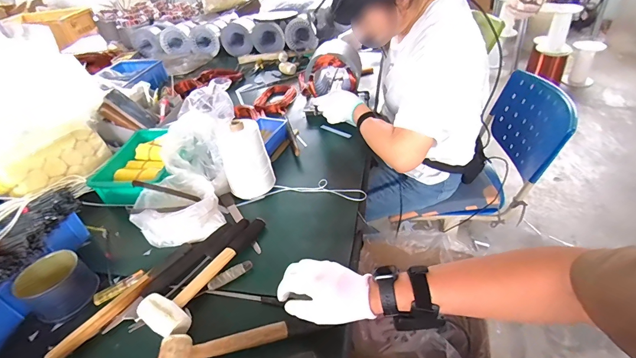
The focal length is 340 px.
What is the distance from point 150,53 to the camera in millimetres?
1789

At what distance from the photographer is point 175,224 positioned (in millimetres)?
669

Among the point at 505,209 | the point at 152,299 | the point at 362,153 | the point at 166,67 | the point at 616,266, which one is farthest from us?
the point at 166,67

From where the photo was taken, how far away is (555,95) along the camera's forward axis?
3.518 feet

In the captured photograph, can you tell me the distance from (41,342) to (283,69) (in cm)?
114.2

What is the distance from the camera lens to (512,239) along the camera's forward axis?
158.0 cm

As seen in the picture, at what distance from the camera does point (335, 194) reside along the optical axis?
0.753 meters

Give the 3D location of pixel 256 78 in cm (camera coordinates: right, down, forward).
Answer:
(-25.1, -41.3, 138.7)

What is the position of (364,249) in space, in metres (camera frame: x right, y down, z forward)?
(0.148, 0.225, 1.068)

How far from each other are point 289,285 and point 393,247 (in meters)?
0.580

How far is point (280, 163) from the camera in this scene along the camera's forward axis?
2.923 ft

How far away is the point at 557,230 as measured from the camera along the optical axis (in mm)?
1633

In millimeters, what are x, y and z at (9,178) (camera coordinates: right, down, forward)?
(-662, -1, 743)

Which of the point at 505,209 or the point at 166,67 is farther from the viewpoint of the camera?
the point at 166,67

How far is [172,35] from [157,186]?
130.6 cm

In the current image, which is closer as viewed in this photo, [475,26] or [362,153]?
[475,26]

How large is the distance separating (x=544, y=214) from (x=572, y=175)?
19.42 inches

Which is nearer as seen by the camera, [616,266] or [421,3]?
[616,266]

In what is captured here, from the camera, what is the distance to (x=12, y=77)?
84.9 centimetres

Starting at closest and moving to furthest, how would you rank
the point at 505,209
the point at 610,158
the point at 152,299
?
the point at 152,299 → the point at 505,209 → the point at 610,158

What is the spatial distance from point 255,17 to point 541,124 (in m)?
1.334

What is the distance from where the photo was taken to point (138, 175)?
86.6 cm

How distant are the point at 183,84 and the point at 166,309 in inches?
36.19
